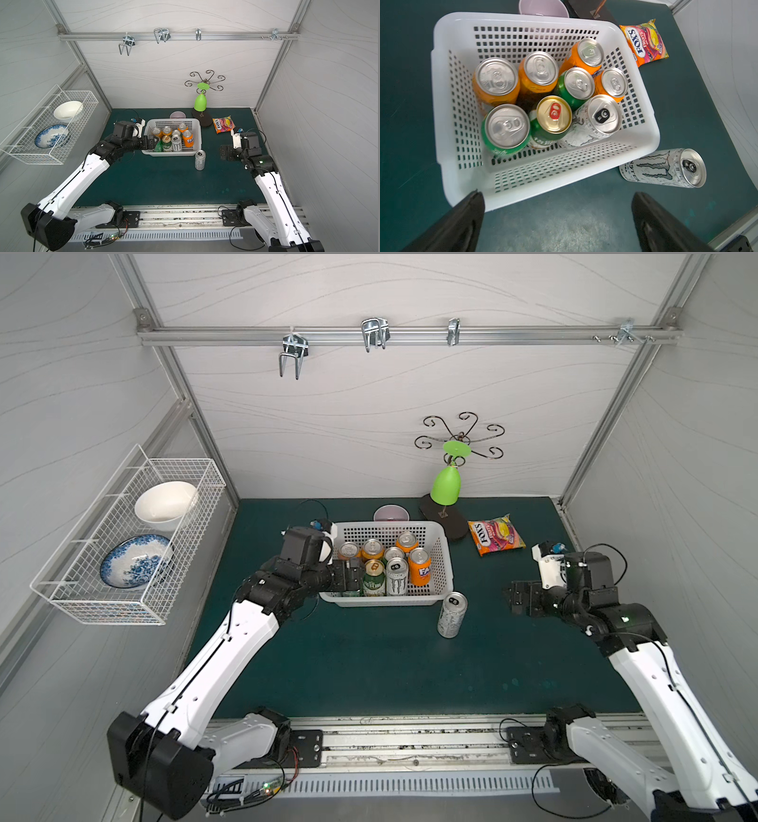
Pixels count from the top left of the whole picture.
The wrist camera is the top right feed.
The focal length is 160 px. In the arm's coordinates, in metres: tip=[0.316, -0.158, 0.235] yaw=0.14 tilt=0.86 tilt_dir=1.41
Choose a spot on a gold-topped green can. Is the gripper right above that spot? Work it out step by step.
Gold-topped green can: pixel (553, 114)
Where the gripper would land: (528, 185)
Offset right in the image ≈ 0.029 m
Offset up in the image ≈ 0.088 m
Image right, in the arm's axes = (cos(yaw), sin(yaw)) = (cos(0.14), sin(0.14)) = (0.990, 0.140)
Image up, in the arm's axes = (-sin(yaw), cos(yaw)) = (-0.140, 0.990)
Move = offset right * image right + offset up * image up = 0.029 * (0.990, 0.140) + 0.088 * (-0.140, 0.990) = (0.016, 0.091) m
New position = tip + move = (0.316, -0.158) + (0.016, 0.091) = (0.332, -0.067) m
Distance to move = sqrt(0.016^2 + 0.091^2) = 0.092 m
Lined up (within 0.02 m)? 0.092 >= 0.02, so no
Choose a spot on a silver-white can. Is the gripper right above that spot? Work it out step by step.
Silver-white can: pixel (601, 116)
Where the gripper would land: (528, 185)
Offset right in the image ≈ 0.087 m
Offset up in the image ≈ 0.081 m
Image right, in the arm's axes = (cos(yaw), sin(yaw)) = (cos(0.14), sin(0.14)) = (0.990, 0.140)
Image up, in the arm's axes = (-sin(yaw), cos(yaw)) = (-0.140, 0.990)
Move = offset right * image right + offset up * image up = 0.087 * (0.990, 0.140) + 0.081 * (-0.140, 0.990) = (0.075, 0.092) m
New position = tip + move = (0.316, -0.158) + (0.075, 0.092) = (0.391, -0.066) m
Distance to move = sqrt(0.075^2 + 0.092^2) = 0.119 m
Lined up (within 0.02 m)? 0.119 >= 0.02, so no
